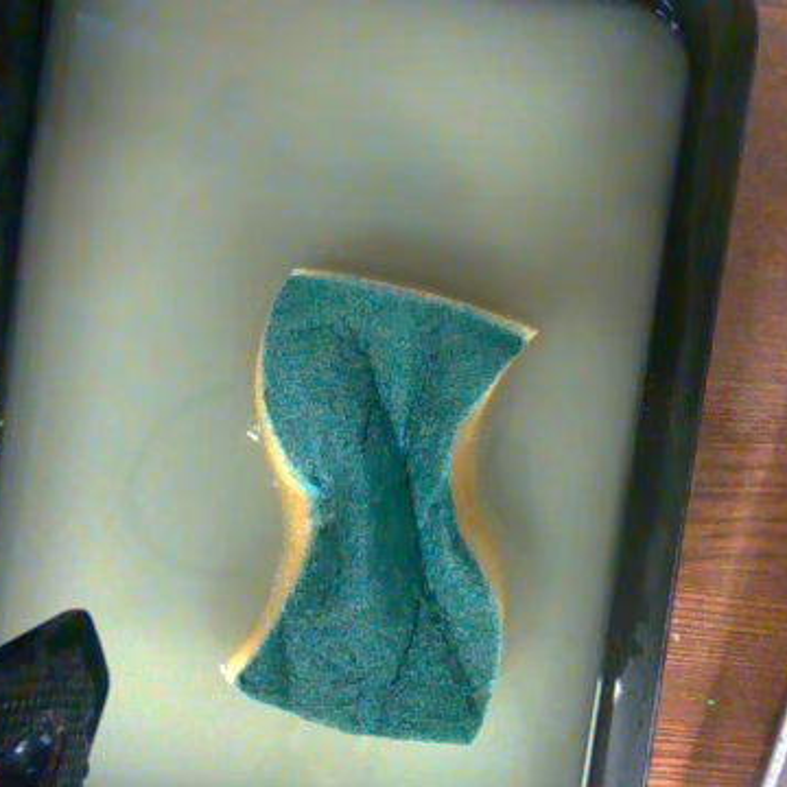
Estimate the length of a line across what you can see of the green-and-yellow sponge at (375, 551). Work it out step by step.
Actual size ≈ 11.3 cm
Opposite edges: (358, 733), (401, 289)
Apparent size = √((401 − 358)² + (733 − 289)²) = 446 px
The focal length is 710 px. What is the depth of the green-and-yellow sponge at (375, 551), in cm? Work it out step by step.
Distance from the camera = focal length × actual size / apparent size = 710 × 11.3 / 446 = 18.0 cm
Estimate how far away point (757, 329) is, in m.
0.22
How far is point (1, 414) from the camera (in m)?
0.20
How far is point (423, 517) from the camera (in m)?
0.18
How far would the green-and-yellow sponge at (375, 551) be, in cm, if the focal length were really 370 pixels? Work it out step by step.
Distance from the camera = focal length × actual size / apparent size = 370 × 11.3 / 446 = 9.4 cm
